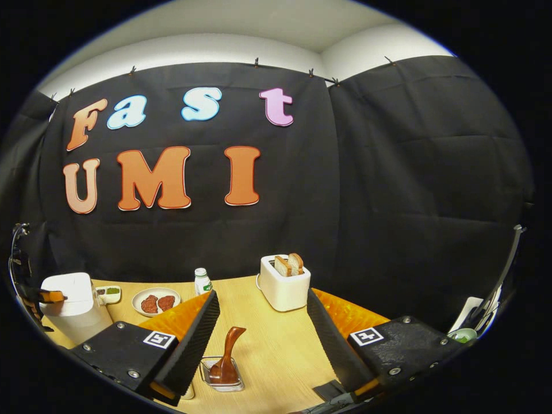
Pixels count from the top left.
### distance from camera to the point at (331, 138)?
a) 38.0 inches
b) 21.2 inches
a) 38.0 inches

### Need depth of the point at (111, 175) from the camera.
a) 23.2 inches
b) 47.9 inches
a) 23.2 inches

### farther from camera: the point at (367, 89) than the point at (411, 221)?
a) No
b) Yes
b) Yes

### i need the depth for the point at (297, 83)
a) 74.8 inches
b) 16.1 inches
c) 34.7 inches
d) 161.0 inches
c) 34.7 inches

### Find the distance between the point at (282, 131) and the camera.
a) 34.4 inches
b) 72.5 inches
a) 34.4 inches

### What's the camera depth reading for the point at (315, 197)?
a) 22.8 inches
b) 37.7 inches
b) 37.7 inches

